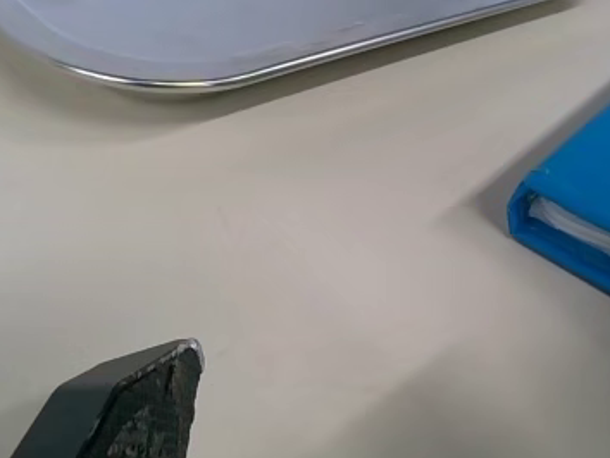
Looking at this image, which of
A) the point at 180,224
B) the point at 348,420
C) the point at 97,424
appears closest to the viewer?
the point at 97,424

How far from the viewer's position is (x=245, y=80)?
0.192 m

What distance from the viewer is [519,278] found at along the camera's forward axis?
18.1cm

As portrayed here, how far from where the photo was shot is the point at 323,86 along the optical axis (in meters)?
0.231

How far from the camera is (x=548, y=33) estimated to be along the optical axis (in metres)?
0.302

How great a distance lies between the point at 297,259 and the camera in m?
0.170

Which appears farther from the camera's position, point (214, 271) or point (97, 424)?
point (214, 271)

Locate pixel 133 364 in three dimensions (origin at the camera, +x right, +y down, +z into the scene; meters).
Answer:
(-0.021, 0.017, 0.084)

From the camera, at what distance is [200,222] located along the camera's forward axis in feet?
0.570

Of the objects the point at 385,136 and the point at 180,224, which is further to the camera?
the point at 385,136

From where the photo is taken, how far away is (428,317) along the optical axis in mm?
163

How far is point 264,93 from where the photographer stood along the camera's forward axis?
220mm

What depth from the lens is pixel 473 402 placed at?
143mm

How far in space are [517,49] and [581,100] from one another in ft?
0.127

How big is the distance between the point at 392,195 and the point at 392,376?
0.219 ft

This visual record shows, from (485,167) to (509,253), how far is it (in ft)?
0.128

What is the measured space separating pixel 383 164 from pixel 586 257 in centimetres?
6.6

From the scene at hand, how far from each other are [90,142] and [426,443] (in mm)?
117

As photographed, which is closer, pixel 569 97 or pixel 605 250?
pixel 605 250

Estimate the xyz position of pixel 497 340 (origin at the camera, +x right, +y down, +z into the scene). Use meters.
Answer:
(0.047, 0.027, 0.161)

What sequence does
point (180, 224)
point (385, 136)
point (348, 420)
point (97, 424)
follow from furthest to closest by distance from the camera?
point (385, 136) > point (180, 224) > point (348, 420) > point (97, 424)

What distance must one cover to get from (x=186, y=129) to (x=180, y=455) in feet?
0.406

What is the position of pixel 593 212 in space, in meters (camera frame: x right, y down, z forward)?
(0.077, -0.004, 0.174)
